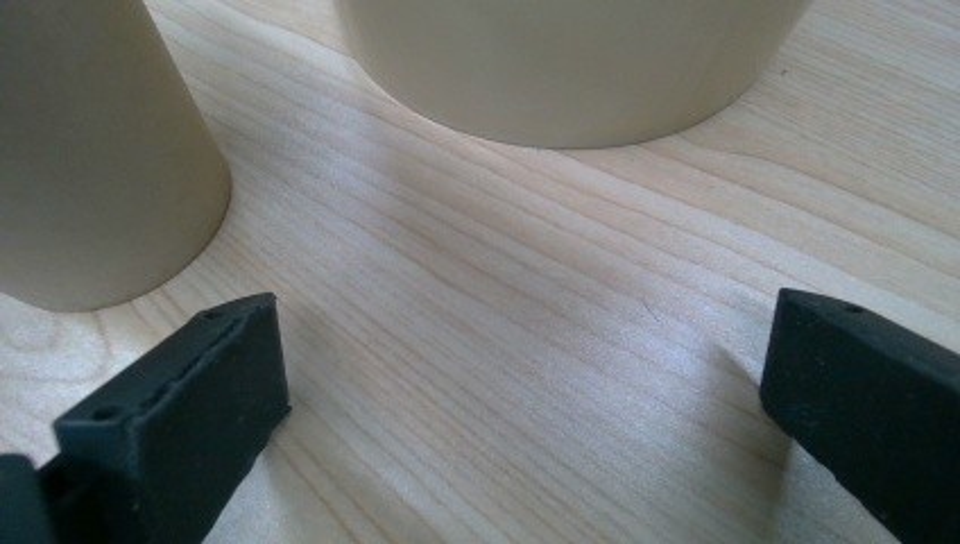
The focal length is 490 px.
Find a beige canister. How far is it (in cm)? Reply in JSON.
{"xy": [535, 73], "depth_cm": 10.5}
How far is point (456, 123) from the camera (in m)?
0.125
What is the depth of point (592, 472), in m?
0.089
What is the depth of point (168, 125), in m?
0.094
